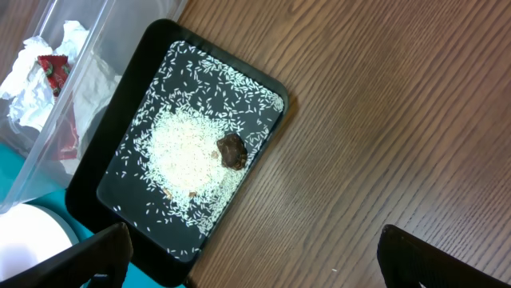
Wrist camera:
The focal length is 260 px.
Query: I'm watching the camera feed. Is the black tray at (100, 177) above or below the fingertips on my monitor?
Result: above
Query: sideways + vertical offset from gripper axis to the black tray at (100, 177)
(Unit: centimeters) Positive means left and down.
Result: +21.2, +11.9
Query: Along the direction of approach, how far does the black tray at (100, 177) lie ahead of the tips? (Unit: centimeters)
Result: 22.9
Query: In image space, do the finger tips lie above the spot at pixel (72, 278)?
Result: yes
